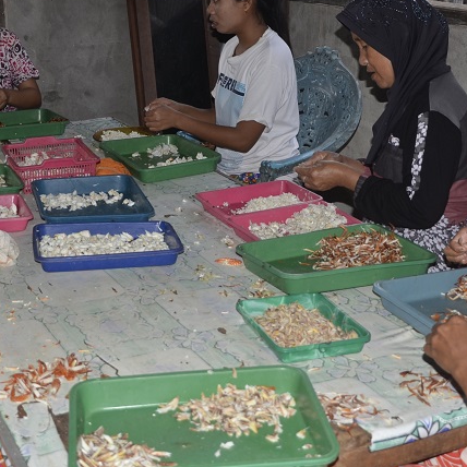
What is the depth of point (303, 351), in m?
2.275
